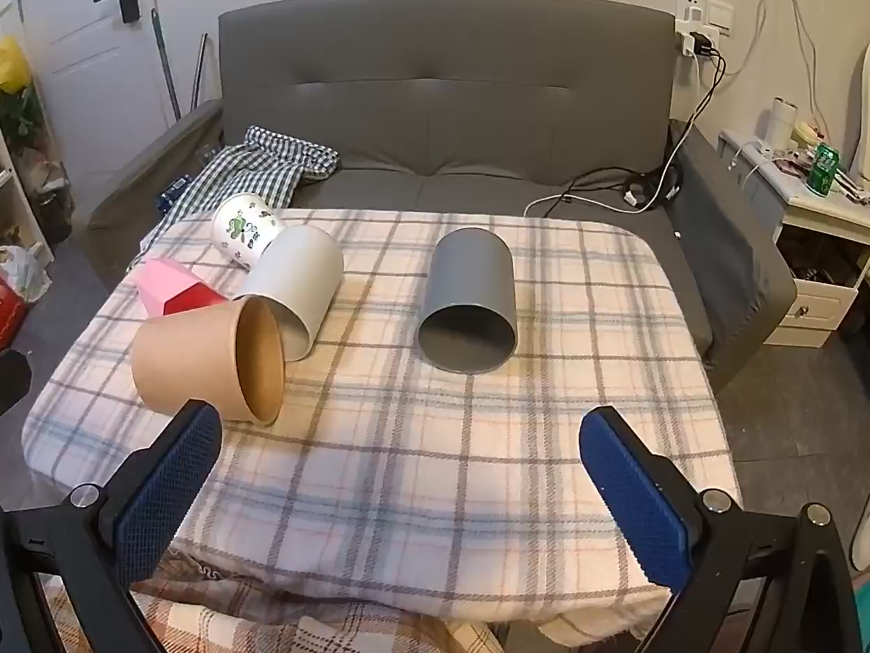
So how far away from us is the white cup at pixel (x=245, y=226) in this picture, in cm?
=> 38.4 centimetres.
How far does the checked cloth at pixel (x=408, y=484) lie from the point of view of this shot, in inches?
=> 9.7 inches.
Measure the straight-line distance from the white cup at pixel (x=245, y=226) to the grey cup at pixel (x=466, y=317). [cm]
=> 21.8 centimetres.
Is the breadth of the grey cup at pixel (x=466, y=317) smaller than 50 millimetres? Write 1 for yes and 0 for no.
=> 0
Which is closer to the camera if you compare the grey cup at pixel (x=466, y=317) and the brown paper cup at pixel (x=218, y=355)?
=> The brown paper cup.
